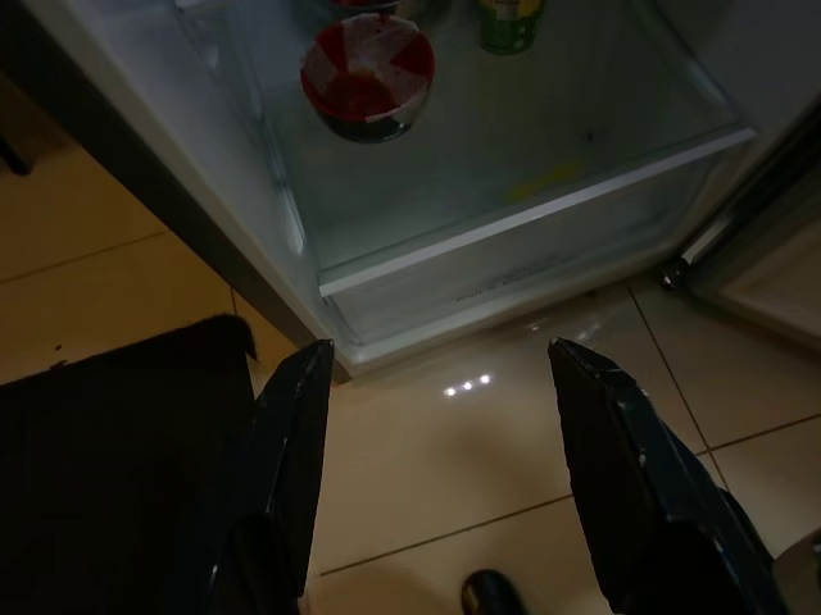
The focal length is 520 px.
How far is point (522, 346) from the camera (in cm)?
75.8
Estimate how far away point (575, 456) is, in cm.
9.8
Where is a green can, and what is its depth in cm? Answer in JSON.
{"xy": [511, 22], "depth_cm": 49.5}
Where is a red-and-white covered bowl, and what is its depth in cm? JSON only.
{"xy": [366, 76], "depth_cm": 51.0}
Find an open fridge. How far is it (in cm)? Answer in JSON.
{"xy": [513, 217], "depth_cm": 48.9}
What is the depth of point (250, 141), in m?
0.433
